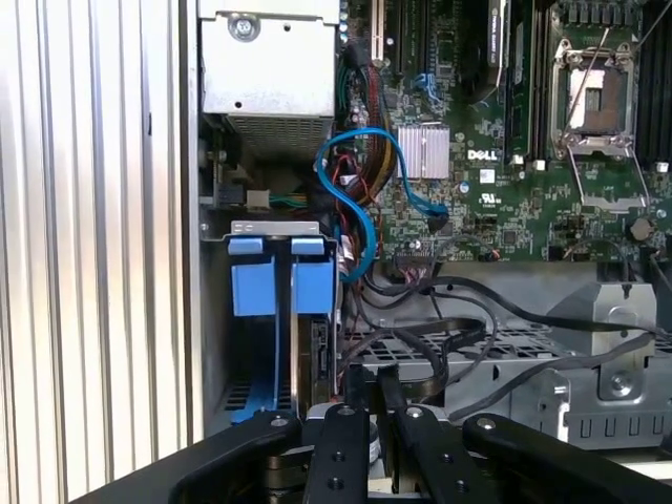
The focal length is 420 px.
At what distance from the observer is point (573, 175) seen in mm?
348

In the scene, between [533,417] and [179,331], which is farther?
[179,331]

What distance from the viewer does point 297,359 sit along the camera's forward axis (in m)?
0.222

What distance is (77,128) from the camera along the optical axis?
33.9cm

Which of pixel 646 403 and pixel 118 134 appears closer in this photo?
pixel 646 403

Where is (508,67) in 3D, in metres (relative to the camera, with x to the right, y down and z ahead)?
(0.146, -0.160, 0.347)

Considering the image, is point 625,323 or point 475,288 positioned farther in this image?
point 475,288

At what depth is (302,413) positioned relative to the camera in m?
0.224

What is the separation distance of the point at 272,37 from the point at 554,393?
0.240 m

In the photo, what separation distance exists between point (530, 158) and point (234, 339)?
28.6 centimetres

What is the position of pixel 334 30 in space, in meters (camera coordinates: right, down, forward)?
(0.000, -0.109, 0.199)

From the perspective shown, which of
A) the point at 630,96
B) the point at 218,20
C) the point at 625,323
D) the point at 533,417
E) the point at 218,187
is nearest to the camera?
the point at 218,20

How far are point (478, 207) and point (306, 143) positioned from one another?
17.5cm

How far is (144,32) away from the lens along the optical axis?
13.45 inches

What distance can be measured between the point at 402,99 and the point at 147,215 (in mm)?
236

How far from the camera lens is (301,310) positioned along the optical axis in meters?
0.213

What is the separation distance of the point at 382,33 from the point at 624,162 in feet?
0.805

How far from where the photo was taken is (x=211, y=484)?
0.285 ft

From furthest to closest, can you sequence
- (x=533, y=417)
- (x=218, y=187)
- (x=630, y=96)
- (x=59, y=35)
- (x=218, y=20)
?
(x=630, y=96), (x=59, y=35), (x=533, y=417), (x=218, y=187), (x=218, y=20)

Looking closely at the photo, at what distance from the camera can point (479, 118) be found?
13.94 inches

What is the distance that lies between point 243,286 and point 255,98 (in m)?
0.091

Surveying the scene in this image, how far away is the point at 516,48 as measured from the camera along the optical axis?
0.339 meters

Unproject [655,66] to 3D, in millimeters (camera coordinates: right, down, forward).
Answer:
(284, -169, 365)
